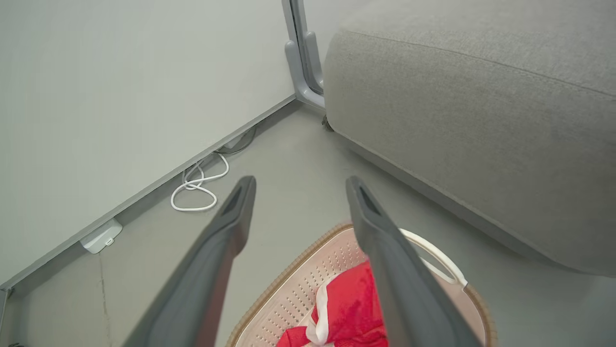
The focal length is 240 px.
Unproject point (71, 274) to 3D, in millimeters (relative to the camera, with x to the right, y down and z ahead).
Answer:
(-605, 278, 567)

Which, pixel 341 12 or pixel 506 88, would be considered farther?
pixel 341 12

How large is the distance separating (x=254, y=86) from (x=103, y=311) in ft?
2.15

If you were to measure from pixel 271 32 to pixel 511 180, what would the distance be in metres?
0.63

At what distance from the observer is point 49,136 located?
438 mm

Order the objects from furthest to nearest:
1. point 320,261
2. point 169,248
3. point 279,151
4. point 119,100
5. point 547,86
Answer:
point 279,151 → point 169,248 → point 119,100 → point 320,261 → point 547,86

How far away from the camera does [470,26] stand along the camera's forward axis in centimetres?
29.5

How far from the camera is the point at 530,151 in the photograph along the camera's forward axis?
0.26 metres

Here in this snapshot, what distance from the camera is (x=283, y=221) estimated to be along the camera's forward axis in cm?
56.7

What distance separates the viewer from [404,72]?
1.129 feet

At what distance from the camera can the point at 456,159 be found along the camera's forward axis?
34.1 centimetres

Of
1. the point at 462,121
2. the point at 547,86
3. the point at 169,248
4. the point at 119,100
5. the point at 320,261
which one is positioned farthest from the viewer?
the point at 169,248

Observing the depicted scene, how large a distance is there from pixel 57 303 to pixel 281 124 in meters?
0.76

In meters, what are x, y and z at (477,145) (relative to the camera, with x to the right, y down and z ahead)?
(0.222, -0.028, 0.303)

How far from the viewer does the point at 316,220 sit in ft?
1.82

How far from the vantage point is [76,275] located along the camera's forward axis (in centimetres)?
56.3

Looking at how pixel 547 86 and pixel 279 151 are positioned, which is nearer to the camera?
pixel 547 86

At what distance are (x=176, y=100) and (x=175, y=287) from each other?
61.2cm

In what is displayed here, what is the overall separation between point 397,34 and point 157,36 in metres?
0.47

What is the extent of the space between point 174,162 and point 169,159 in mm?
17

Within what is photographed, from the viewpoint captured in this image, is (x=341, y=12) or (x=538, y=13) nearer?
(x=538, y=13)

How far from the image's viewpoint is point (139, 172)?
589 millimetres

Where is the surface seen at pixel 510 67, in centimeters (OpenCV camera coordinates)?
(22.7, -11.1, 25.4)
